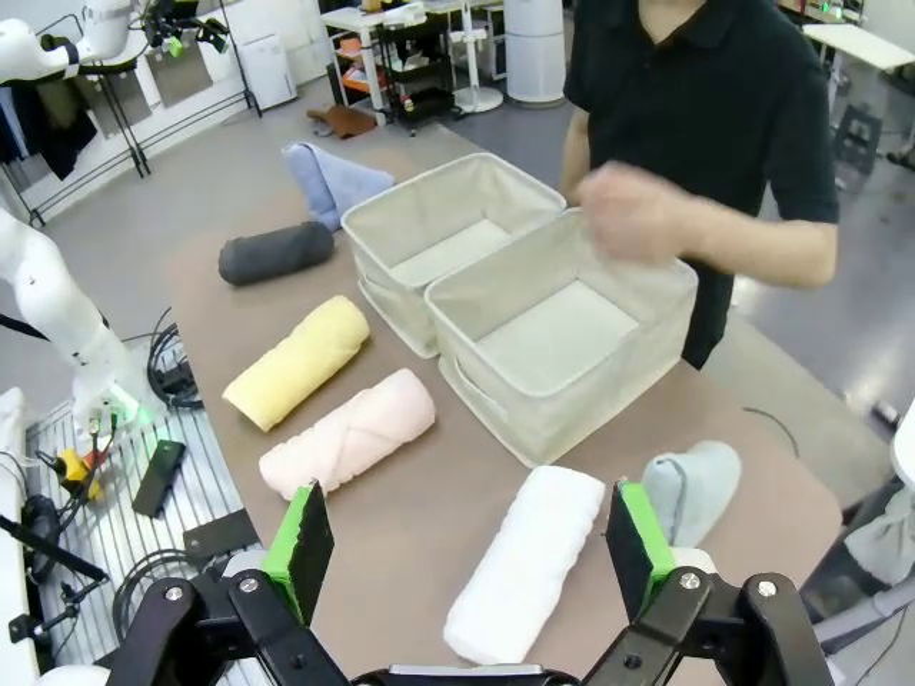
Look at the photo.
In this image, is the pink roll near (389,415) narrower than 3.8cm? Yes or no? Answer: No
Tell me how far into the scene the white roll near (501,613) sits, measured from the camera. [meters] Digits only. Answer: 0.441
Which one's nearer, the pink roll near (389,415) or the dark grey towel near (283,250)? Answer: pink roll
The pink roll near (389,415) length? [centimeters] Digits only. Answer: 21.5
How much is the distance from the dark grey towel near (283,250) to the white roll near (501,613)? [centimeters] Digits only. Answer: 67.9
